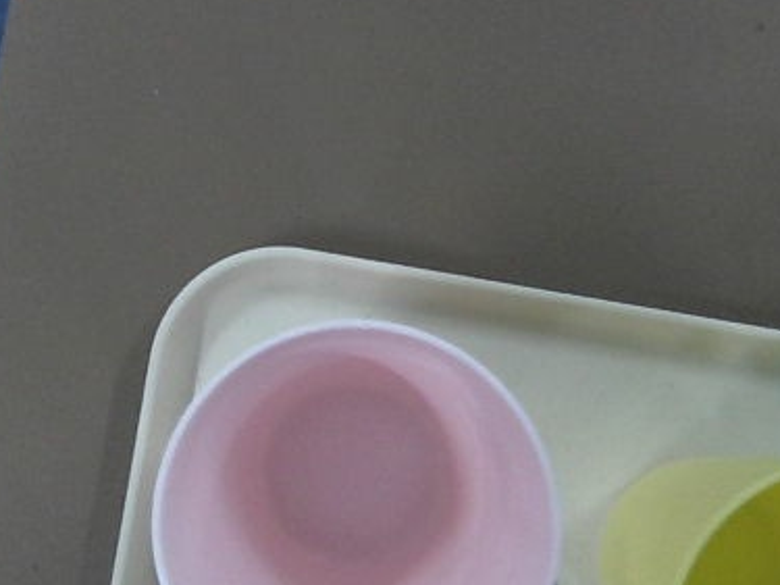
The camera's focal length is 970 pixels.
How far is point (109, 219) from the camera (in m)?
0.270
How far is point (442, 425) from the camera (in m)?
0.262
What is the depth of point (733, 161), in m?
0.272
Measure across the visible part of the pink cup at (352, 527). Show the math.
Physical size ≈ 7.6 cm
Edges: (154, 527), (558, 527)
Size in pixels = 558 - 154 = 404 px
